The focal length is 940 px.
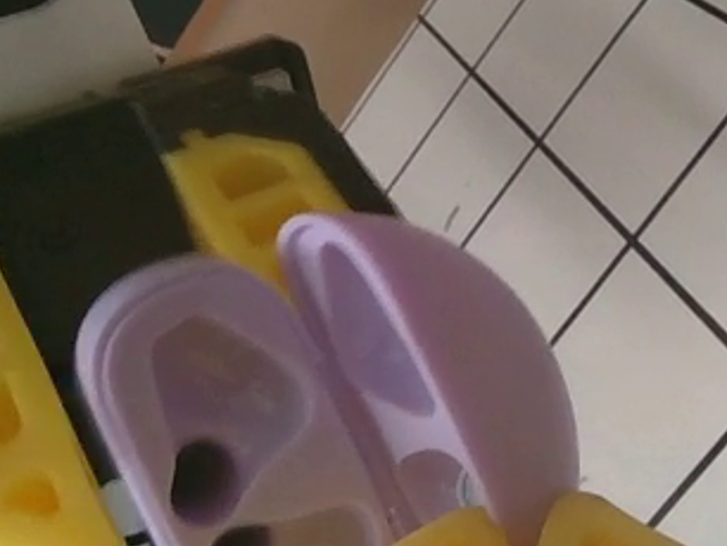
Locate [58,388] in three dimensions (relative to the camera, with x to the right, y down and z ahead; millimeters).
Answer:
(-36, 14, 120)

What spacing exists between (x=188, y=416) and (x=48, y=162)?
0.234 feet

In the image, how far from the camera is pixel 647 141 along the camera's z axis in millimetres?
405

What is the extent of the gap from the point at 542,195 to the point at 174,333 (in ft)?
1.242

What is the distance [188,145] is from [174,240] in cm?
1.9

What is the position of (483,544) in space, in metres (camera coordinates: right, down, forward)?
(0.010, 0.023, 0.082)

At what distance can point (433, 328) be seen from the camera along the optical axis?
8.4cm

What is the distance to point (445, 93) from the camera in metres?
0.568

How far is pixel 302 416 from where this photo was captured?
97 millimetres

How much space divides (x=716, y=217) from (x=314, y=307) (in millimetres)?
300

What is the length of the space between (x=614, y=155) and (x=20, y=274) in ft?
1.089

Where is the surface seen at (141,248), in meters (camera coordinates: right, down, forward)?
(-0.031, -0.004, 0.139)

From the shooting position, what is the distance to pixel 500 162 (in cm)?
49.3

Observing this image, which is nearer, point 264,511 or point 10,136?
point 264,511

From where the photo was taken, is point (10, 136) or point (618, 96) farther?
point (618, 96)

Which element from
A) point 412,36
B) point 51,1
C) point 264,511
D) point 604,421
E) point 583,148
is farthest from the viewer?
point 412,36

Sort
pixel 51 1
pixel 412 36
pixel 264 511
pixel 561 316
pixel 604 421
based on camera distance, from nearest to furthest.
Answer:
pixel 264 511
pixel 51 1
pixel 604 421
pixel 561 316
pixel 412 36

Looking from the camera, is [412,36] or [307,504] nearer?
[307,504]

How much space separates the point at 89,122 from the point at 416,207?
0.398 meters

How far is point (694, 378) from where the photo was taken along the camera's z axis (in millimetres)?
338

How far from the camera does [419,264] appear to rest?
8.5 cm

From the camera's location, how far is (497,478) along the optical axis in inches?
3.30

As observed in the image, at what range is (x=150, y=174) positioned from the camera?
0.148 m
